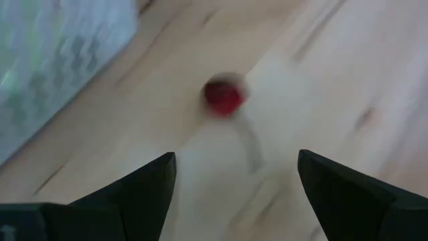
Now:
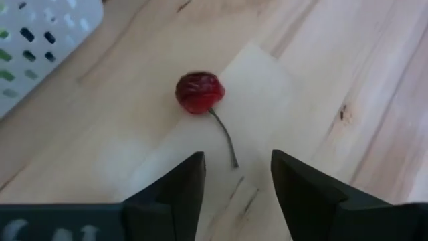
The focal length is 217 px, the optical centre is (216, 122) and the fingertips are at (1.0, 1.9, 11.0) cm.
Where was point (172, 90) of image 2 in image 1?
[197, 95]
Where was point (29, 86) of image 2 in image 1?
[72, 92]
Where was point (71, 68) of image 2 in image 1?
[108, 76]
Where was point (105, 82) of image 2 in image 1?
[136, 87]
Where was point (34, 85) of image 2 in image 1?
[76, 91]
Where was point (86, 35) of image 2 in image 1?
[119, 47]
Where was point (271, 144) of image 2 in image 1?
[294, 145]
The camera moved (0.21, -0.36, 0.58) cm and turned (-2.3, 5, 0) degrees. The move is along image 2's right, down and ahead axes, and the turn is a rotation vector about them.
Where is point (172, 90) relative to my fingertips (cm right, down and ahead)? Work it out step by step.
Match in image 1: (197, 95)
Lens distortion: small
With the camera's turn undone = (197, 95) rotated by (2.3, -5, 0) degrees = (178, 86)
Disparity in x = 178 - 172 = 6 px, too small to triangulate
Depth ≈ 11.9 cm
Right of the camera = (x - centre x) · depth / focal length = (172 - 216) · 11.9 / 217 = -2.4 cm
Down from the camera = (y - centre y) · depth / focal length = (90 - 122) · 11.9 / 217 = -1.8 cm
From the fingertips = (right, down, depth) - fingertips = (-2.4, -1.8, 11.9) - (1.0, 1.9, 11.0) = (-3.4, -3.7, 0.9) cm
Between the fingers? no
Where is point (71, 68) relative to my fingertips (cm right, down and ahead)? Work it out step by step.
Match in image 1: (108, 76)
Lens distortion: small
With the camera's turn undone = (108, 76) rotated by (2.3, -5, 0) degrees = (82, 64)
Disparity in x = 82 - 71 = 11 px
Pixels from centre = 82 - 216 = -134 px
Depth = (focal length · move right - pixels from centre · move ahead) / disparity = (217 · 0.21 - (-134) · 0.58) / 11 = (45.57 - (-77.72)) / 11 = 123.29 / 11 = 11.2 cm
Right of the camera = (x - centre x) · depth / focal length = (71 - 216) · 11.2 / 217 = -7.5 cm
Down from the camera = (y - centre y) · depth / focal length = (68 - 122) · 11.2 / 217 = -2.8 cm
From the fingertips = (right, down, depth) - fingertips = (-7.5, -2.8, 11.2) - (1.0, 1.9, 11.0) = (-8.5, -4.7, 0.2) cm
Between the fingers? no
